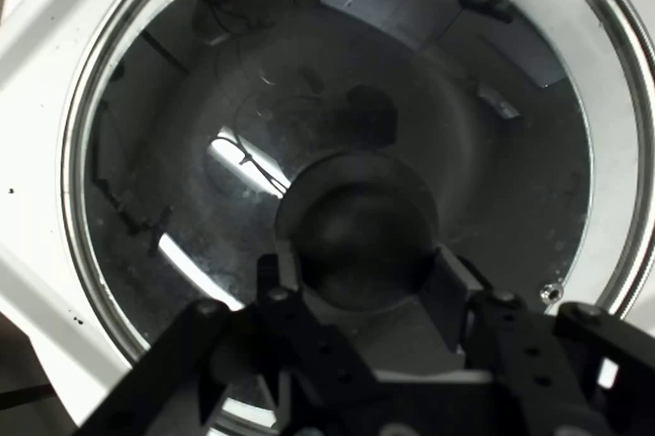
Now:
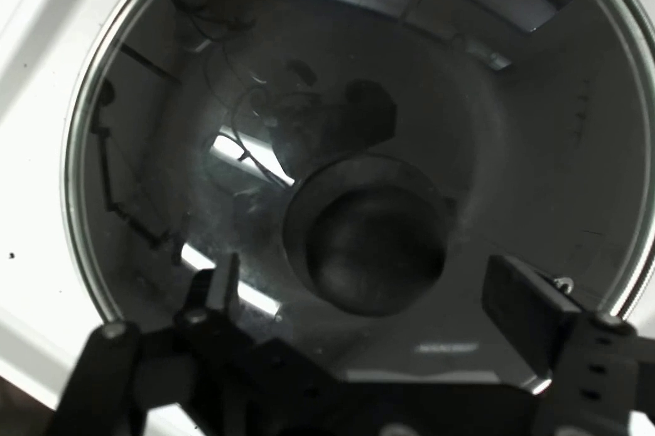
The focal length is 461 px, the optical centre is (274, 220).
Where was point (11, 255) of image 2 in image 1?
[10, 190]
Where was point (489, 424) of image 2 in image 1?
on the gripper
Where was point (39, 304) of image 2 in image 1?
[30, 240]
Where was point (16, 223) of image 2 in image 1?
[20, 162]
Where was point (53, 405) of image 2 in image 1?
[29, 333]
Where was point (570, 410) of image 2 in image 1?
on the gripper
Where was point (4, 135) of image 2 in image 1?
[21, 79]
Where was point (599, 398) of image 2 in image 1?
on the gripper
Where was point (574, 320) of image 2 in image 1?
on the gripper
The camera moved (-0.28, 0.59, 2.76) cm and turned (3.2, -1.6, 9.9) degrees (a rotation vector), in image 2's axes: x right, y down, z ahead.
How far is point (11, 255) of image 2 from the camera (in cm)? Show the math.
In image 1: (10, 190)
Lens distortion: small
Without the rotation = (10, 190) rotated by (-3.2, 1.6, -9.9) degrees = (28, 260)
Disparity in x = 28 − 11 = 17 px
Pixels from centre = 28 − 274 = -246 px
Depth = (focal length × move right − pixels from centre × move ahead) / disparity = (461 × (-0.28) − (-246) × 2.76) / 17 = (-129.08 − (-678.96)) / 17 = 549.88 / 17 = 32.3 cm
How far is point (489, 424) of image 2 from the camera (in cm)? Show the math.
In image 1: it moves with the camera, so can't triangulate
Depth by eye ≈ 8.5 cm
